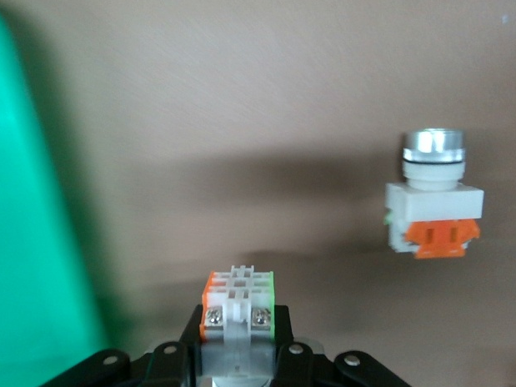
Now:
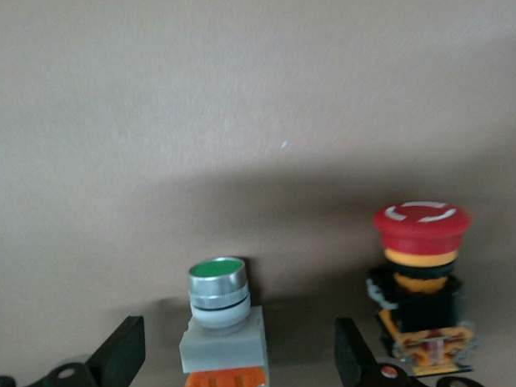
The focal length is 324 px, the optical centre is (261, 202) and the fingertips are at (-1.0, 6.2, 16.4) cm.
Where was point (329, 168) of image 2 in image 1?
out of view
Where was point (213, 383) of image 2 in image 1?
[431, 233]
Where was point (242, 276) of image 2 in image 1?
[461, 138]
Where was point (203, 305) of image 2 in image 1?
[429, 159]
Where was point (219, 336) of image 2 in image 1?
[440, 191]
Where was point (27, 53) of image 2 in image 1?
out of view
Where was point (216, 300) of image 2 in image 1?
[443, 155]
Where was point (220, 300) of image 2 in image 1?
[446, 155]
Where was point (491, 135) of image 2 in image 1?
out of view
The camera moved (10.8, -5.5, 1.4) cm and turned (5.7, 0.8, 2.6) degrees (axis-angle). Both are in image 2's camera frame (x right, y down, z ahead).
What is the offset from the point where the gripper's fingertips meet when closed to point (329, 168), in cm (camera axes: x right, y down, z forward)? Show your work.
Match in image 1: out of view, so can't triangulate
Depth ≈ 15.7 cm
Right of the camera = (x - centre x) × depth / focal length = (329 - 261) × 15.7 / 324 = 3.3 cm
Down from the camera = (y - centre y) × depth / focal length = (168 - 202) × 15.7 / 324 = -1.6 cm
From the fingertips = (right, down, depth) - fingertips = (3.3, -1.6, 15.7) - (-1.0, 6.2, 16.4) = (4.3, -7.8, -0.7) cm
If I closed now, would that point be between the fingertips? no
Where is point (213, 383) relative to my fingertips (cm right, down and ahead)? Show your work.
Match in image 1: (431, 233)
Lens distortion: small
With the camera's turn undone = (431, 233) rotated by (-5.7, -0.8, -2.6) degrees = (429, 258)
Parallax in x = 429 - 213 = 216 px
Pixels from centre = 429 - 261 = 168 px
Depth = (focal length × move right - pixels from centre × move ahead) / parallax = (324 × 10.8 - 168 × 1.4) / 216 = (3499.2 - 235.2) / 216 = 3264 / 216 = 15.1 cm
Right of the camera = (x - centre x) × depth / focal length = (213 - 261) × 15.1 / 324 = -2.2 cm
Down from the camera = (y - centre y) × depth / focal length = (383 - 202) × 15.1 / 324 = 8.4 cm
From the fingertips = (right, down, depth) - fingertips = (-2.2, 8.4, 15.1) - (-1.0, 6.2, 16.4) = (-1.2, 2.2, -1.3) cm
If I closed now, would that point be between the fingertips? no
